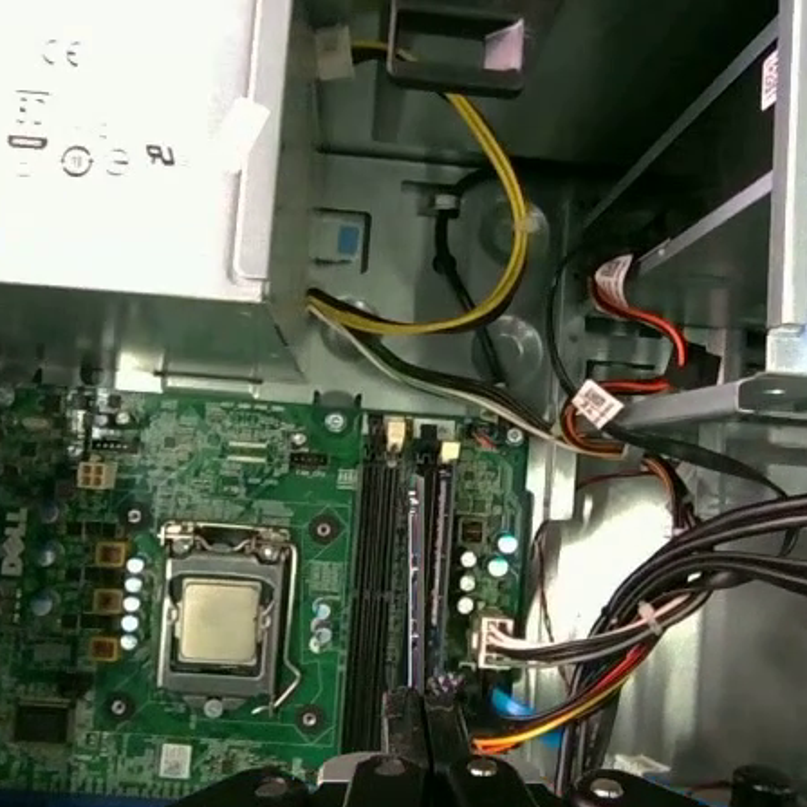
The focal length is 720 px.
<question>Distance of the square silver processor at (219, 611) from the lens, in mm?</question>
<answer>279 mm</answer>
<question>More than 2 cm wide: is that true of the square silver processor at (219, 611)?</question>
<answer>yes</answer>
